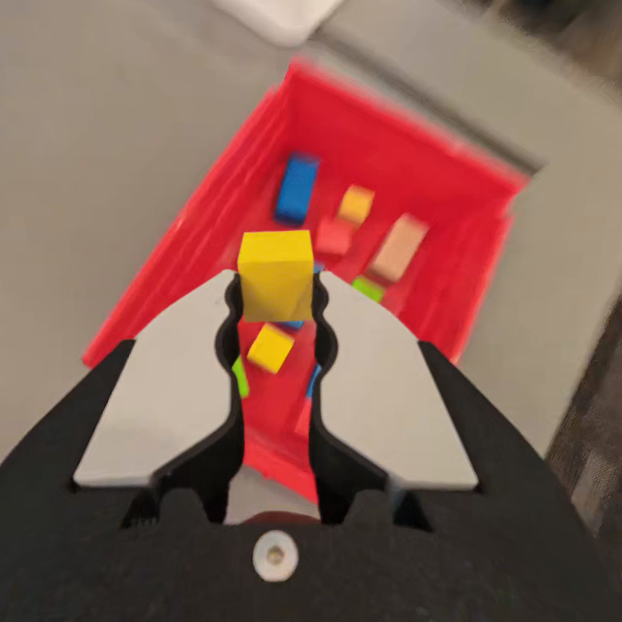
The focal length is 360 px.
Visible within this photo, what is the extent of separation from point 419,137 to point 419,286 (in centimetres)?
13.4

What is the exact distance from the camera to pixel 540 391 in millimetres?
382

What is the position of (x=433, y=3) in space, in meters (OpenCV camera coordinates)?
(0.154, -0.394, 0.474)

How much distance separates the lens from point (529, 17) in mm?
1478

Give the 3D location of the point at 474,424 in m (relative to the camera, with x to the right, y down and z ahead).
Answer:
(0.032, 0.022, 0.076)

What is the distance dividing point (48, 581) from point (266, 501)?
0.296 metres

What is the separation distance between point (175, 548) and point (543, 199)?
50.1 centimetres

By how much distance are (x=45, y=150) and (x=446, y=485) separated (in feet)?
1.432

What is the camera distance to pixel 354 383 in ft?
0.271

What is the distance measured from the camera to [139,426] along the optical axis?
0.068 meters

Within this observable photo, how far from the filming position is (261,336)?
306mm

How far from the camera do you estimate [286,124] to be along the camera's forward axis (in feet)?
1.110

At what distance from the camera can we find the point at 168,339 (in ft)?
0.295

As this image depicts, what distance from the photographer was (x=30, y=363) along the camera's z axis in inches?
11.60

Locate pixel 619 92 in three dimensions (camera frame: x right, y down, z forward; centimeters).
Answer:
(115.0, -82.5, 147.1)

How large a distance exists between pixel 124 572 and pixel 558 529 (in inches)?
2.51

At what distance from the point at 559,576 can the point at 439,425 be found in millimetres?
27

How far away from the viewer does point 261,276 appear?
0.405ft
